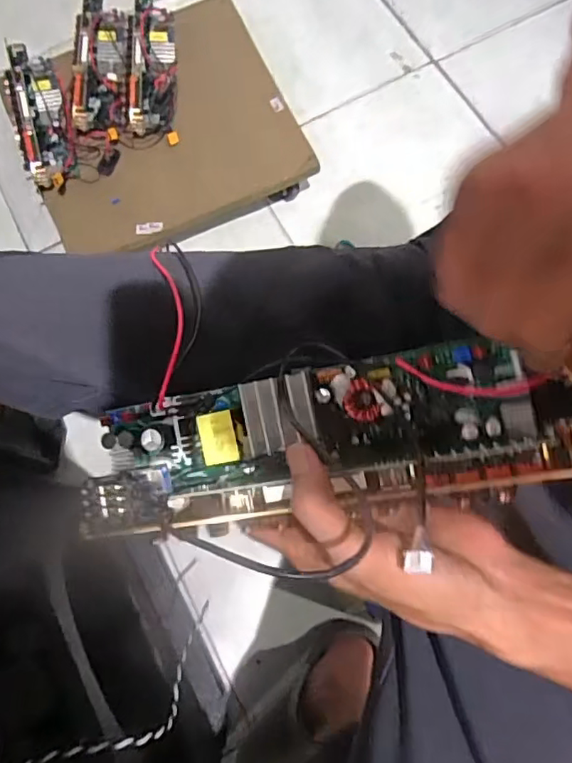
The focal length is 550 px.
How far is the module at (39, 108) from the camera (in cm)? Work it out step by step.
Opposite edges: (22, 43), (56, 190)
Real size ≈ 24.4 cm
Size in the image = √((56 − 22)² + (190 − 43)²) = 151 px
Distance = focal length × real size ÷ size in the image = 550 × 24.4 ÷ 151 = 88.9 cm
